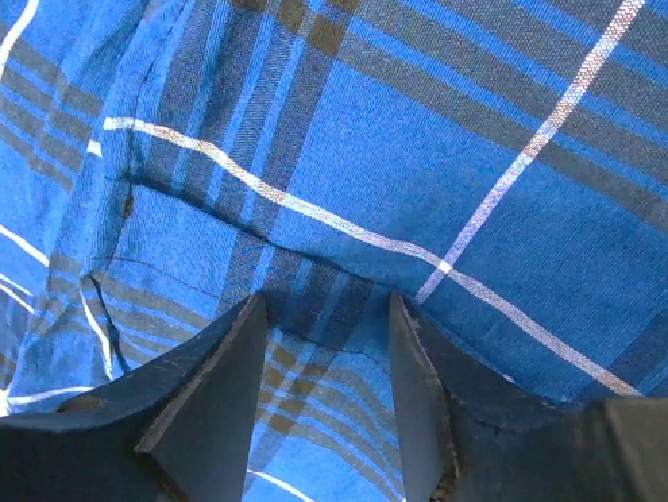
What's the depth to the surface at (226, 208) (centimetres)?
Approximately 15.1 centimetres.
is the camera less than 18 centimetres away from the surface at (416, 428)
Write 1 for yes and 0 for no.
1
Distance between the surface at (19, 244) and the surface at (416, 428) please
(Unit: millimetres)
It's about 173 millimetres.
